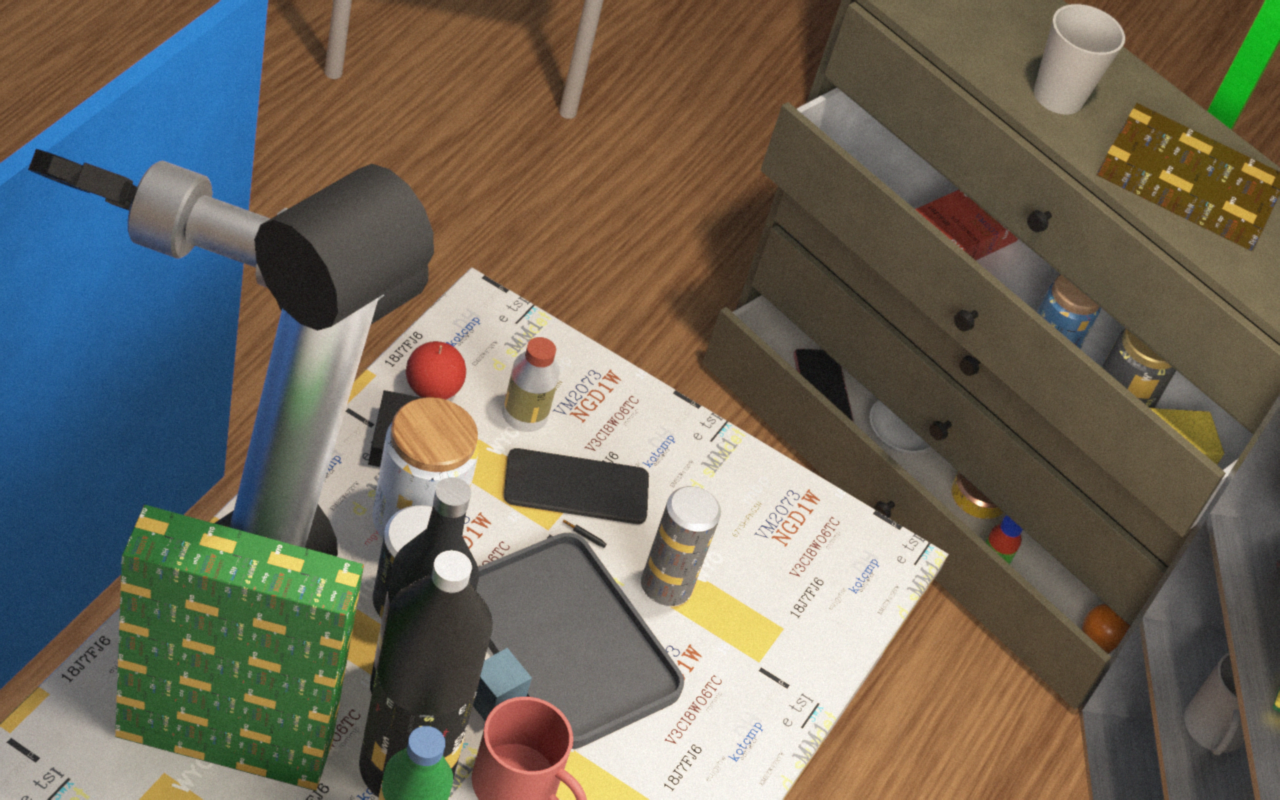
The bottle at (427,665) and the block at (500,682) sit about 0.23 meters from each other.
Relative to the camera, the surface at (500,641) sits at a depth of 2.12 meters.
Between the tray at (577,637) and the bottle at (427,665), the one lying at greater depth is the tray.
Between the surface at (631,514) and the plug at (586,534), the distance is 0.06 meters.
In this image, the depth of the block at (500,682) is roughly 2.03 meters.
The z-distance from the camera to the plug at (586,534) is 2.22 meters.
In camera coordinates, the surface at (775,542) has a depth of 2.27 meters.
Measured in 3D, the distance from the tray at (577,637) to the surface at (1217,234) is 1.00 meters.
